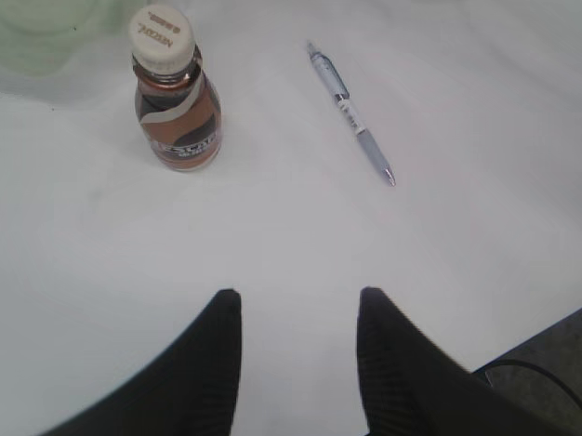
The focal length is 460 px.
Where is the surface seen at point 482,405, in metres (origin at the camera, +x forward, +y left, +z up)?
(0.070, -0.029, -0.028)

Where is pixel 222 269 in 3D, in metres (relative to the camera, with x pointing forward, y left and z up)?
(0.375, 0.056, -0.042)

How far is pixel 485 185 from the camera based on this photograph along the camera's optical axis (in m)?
0.420

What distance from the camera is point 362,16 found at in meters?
0.434

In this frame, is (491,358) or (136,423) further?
(491,358)

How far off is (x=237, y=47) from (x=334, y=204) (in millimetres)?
166

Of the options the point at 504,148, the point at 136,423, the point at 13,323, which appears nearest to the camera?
the point at 136,423

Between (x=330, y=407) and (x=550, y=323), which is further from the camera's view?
(x=550, y=323)

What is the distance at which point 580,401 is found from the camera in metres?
1.116

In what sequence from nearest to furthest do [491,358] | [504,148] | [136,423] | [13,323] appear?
[136,423]
[13,323]
[491,358]
[504,148]

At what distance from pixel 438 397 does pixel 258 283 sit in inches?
12.19

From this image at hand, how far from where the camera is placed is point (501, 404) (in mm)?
70

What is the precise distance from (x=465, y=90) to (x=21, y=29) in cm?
39.7

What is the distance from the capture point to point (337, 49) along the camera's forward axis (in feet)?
1.390

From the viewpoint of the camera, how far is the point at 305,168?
39.9cm

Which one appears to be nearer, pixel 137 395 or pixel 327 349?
pixel 137 395

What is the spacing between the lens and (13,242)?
1.169 feet

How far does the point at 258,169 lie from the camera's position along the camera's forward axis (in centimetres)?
39.4

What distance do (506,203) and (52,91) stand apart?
1.335ft

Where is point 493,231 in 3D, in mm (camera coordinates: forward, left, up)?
(413, -182, -12)

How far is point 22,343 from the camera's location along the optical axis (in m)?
0.345

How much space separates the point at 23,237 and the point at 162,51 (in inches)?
8.47

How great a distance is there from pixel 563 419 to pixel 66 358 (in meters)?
1.182
